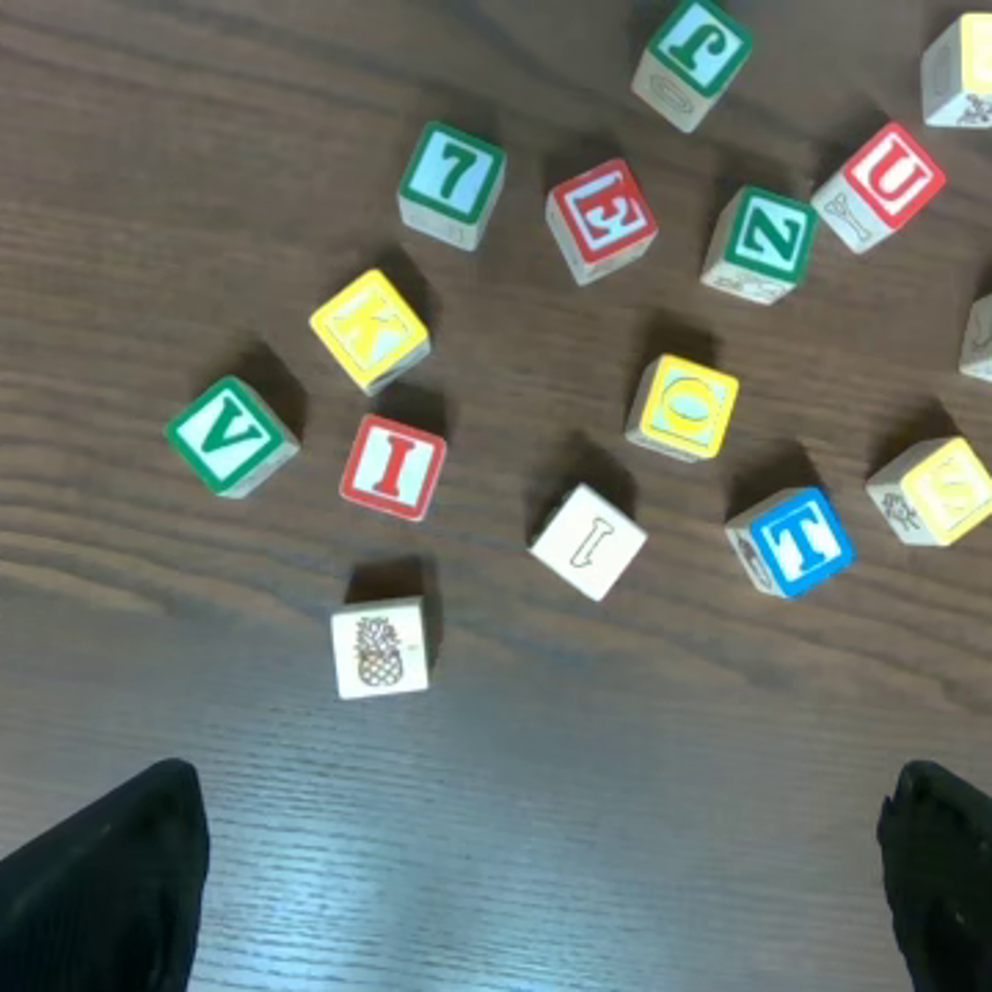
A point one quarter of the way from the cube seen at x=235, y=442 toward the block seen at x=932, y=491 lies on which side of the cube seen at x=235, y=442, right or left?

right

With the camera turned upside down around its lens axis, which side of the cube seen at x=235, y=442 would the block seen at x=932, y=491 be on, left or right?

left

